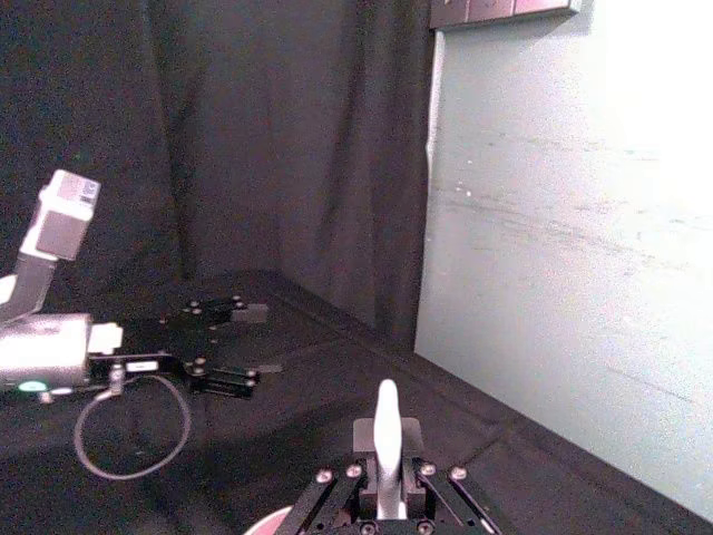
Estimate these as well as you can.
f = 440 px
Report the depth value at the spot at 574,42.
Its depth is about 26.4 inches.

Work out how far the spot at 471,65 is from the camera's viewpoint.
Maybe 31.9 inches.

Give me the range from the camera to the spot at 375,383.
Close to 21.3 inches.

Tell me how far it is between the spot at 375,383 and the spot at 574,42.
Roughly 23.4 inches.

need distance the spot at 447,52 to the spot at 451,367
My estimate is 25.7 inches.

